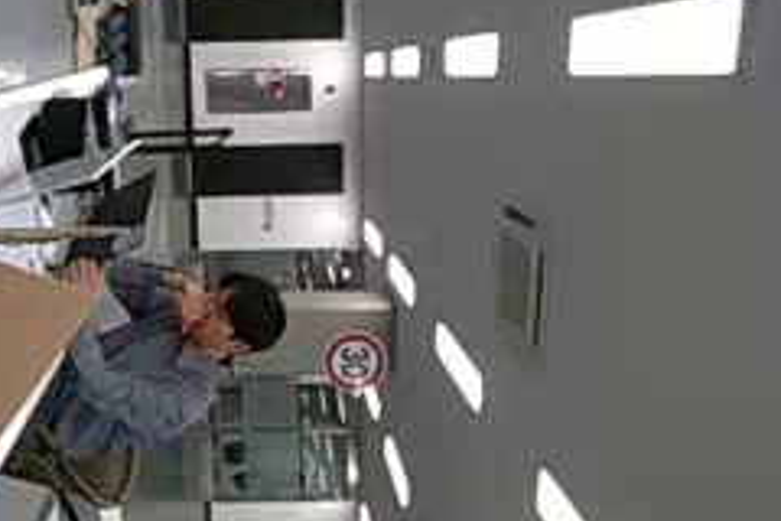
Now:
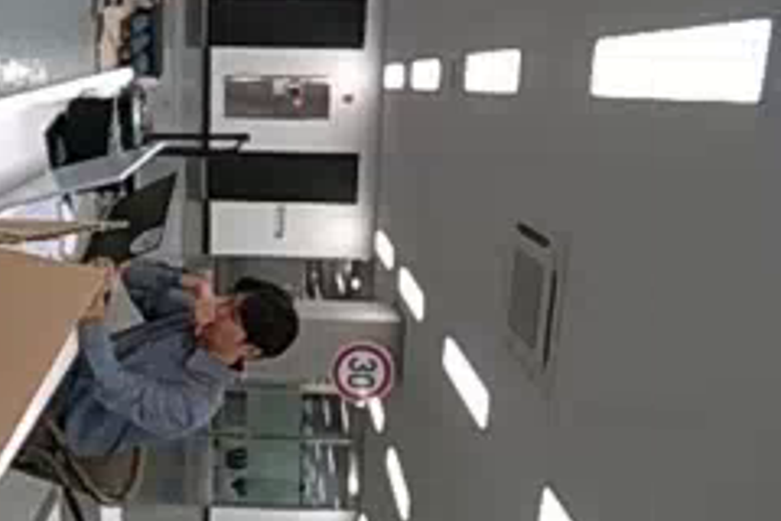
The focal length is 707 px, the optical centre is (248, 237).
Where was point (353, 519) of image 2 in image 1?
[353, 508]
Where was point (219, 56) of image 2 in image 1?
[199, 52]
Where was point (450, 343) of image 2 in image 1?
[442, 329]
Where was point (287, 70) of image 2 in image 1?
[268, 62]
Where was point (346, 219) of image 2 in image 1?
[334, 210]
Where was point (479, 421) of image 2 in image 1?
[474, 406]
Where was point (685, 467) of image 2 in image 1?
[677, 440]
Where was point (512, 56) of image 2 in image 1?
[490, 40]
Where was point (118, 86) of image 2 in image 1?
[93, 85]
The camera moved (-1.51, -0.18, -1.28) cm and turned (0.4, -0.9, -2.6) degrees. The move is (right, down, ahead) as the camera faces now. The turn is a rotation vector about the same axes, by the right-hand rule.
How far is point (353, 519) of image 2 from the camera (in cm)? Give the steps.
Same point in image 1: (353, 508)
Lens distortion: small
With the camera's turn undone = (353, 508) rotated by (-0.4, 0.9, 2.6) degrees = (352, 519)
Disparity in x = 352 − 353 = -1 px, too small to triangulate
Estimated depth ≈ 1090.0 cm
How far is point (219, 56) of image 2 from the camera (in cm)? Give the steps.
Same point in image 1: (199, 52)
Lens distortion: small
With the camera's turn undone = (199, 52) rotated by (-0.4, 0.9, 2.6) degrees = (219, 56)
Disparity in x = 219 − 219 = 0 px, too small to triangulate
Estimated depth ≈ 1009.2 cm
